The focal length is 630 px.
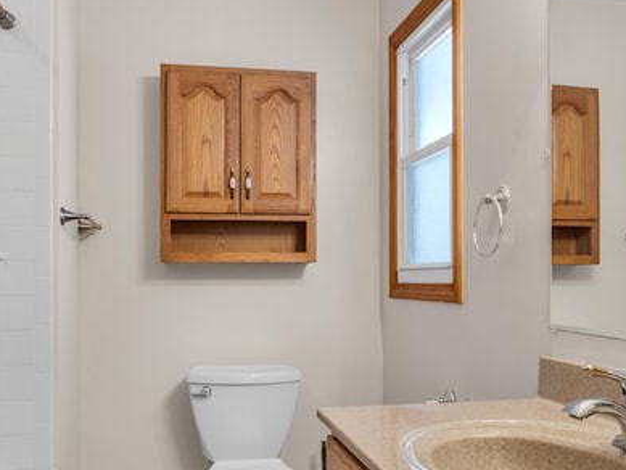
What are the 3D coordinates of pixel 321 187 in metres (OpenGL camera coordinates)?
(0.04, 0.21, -2.79)

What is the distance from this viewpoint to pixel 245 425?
2.39m

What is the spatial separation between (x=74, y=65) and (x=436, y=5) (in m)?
1.39

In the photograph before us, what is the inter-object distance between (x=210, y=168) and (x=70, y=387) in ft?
3.18

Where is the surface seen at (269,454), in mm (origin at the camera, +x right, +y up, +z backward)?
(-171, -867, -2428)

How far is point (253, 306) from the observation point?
2.68 metres

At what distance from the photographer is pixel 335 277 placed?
2764 mm

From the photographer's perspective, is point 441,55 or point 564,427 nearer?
point 564,427

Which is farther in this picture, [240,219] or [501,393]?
[240,219]

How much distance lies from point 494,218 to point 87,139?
1.69m

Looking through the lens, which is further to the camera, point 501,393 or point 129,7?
point 129,7

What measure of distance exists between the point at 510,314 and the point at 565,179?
42 centimetres

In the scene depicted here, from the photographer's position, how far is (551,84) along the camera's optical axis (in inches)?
59.4

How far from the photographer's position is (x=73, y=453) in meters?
2.32

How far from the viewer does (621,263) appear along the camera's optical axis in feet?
4.15

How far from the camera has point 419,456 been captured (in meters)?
1.03

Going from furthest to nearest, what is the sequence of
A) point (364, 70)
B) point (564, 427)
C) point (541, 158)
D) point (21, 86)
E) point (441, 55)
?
point (364, 70) → point (441, 55) → point (21, 86) → point (541, 158) → point (564, 427)

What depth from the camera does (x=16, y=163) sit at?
76.5 inches

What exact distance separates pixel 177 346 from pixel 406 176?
1.18 m

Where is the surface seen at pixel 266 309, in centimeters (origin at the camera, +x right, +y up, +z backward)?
(-20, -32, -269)

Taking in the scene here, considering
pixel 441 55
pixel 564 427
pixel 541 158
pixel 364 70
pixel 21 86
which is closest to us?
pixel 564 427

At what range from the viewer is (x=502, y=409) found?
1.35 m

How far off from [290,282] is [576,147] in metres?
1.53
